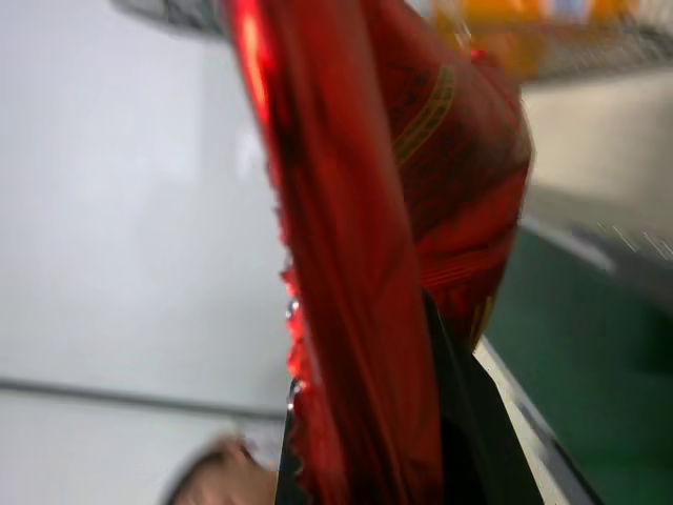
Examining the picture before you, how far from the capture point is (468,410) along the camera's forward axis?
2.47 inches

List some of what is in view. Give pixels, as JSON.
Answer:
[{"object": "bag", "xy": [369, 209]}]

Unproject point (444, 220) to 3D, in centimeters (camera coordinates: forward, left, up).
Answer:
(9.1, -2.3, 0.7)

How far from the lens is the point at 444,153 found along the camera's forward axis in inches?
3.29

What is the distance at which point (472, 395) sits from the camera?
0.07 meters

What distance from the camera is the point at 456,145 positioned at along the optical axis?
0.08 m

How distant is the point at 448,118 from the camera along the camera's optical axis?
8.0 centimetres

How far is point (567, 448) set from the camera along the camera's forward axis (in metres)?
0.19

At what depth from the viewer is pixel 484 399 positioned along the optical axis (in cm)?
6.5

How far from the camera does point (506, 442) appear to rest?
0.201 feet
